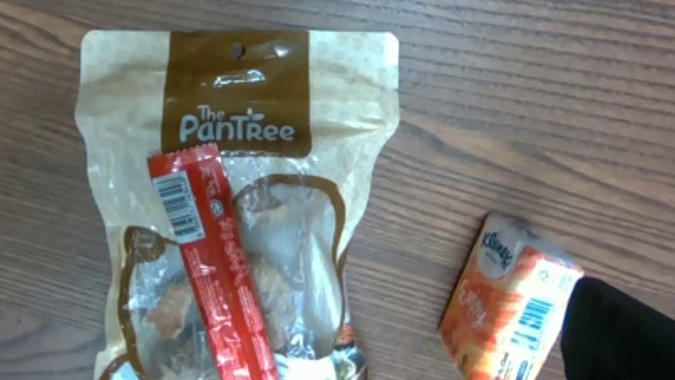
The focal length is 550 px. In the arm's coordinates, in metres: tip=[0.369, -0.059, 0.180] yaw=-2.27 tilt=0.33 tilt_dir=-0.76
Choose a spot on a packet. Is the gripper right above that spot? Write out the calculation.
Packet: pixel (501, 325)
Going straight down, the gripper lands at: (257, 144)
Error right in the image ≈ 0.110 m
Error up in the image ≈ -0.078 m
Image right, in the arm's axes = (cos(yaw), sin(yaw)) = (cos(-2.27), sin(-2.27)) = (-0.644, -0.765)
Image up, in the arm's axes = (-sin(yaw), cos(yaw)) = (0.765, -0.644)
Move = error right × image right + error up × image up = 0.110 × (-0.644, -0.765) + (-0.078) × (0.765, -0.644) = (-0.131, -0.034) m
Target = tip + move = (0.369, -0.059) + (-0.131, -0.034) = (0.238, -0.093) m
Length of the move = √((-0.131)² + (-0.034)²) = 0.135 m
Lined up (within 0.02 m)? 0.135 ≥ 0.02, so no
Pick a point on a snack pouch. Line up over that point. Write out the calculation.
Snack pouch: pixel (285, 96)
Going straight down, the gripper lands at: (257, 144)
Error right in the image ≈ 0.013 m
Error up in the image ≈ 0.022 m
Image right, in the arm's axes = (cos(yaw), sin(yaw)) = (cos(-2.27), sin(-2.27)) = (-0.644, -0.765)
Image up, in the arm's axes = (-sin(yaw), cos(yaw)) = (0.765, -0.644)
Move = error right × image right + error up × image up = 0.013 × (-0.644, -0.765) + 0.022 × (0.765, -0.644) = (0.008, -0.024) m
Target = tip + move = (0.369, -0.059) + (0.008, -0.024) = (0.377, -0.083) m
Length of the move = √(0.008² + (-0.024)²) = 0.025 m
Lined up to begin with (within 0.02 m)? 0.025 ≥ 0.02, so no
